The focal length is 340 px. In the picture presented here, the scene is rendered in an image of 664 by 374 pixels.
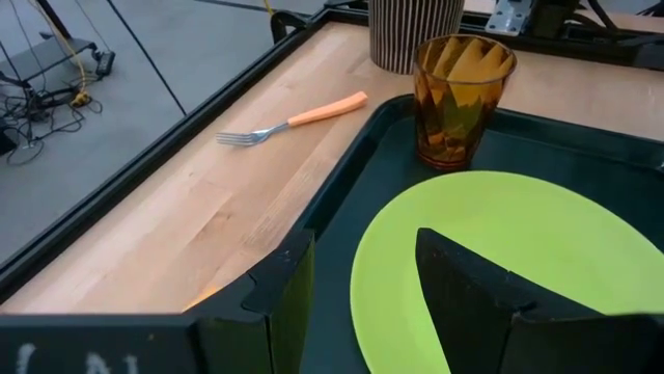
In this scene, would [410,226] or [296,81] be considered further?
[296,81]

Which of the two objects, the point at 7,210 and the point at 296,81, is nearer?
the point at 296,81

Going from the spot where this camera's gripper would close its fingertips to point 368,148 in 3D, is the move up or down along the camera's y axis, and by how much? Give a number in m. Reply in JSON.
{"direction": "up", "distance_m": 0.069}

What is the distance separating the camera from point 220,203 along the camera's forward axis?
37.1 cm

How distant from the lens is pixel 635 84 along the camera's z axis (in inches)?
17.73

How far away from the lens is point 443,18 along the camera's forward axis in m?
0.445

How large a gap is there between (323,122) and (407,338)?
29.4cm

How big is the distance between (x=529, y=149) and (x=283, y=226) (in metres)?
0.293

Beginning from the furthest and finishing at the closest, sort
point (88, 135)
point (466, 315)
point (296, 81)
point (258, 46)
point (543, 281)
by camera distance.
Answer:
point (258, 46), point (88, 135), point (296, 81), point (543, 281), point (466, 315)

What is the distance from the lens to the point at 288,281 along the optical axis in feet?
0.235

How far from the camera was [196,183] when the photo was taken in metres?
0.392

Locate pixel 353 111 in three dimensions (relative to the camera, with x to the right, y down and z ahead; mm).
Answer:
(25, -107, 458)

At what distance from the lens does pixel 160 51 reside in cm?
257.8

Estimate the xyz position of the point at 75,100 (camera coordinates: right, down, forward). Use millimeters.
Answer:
(-1697, -587, 2171)

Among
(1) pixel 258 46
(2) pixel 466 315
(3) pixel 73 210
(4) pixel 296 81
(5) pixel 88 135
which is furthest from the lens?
(1) pixel 258 46

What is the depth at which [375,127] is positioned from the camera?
409 millimetres

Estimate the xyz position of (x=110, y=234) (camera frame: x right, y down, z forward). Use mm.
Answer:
(-238, 47, 354)

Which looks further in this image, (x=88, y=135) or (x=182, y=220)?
(x=88, y=135)

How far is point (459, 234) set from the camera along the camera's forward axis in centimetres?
31.2

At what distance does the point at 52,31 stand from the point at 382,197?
341.1cm

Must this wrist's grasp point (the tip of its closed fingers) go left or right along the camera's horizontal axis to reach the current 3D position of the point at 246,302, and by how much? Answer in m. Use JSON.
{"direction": "left", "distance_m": 0.026}

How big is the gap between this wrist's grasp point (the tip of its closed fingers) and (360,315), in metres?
0.162

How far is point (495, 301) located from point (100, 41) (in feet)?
11.709

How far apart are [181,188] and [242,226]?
101mm

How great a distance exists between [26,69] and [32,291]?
2.784 meters

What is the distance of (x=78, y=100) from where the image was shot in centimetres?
216.7

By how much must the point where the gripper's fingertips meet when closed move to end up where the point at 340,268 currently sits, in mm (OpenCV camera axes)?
(-4, 53, 200)
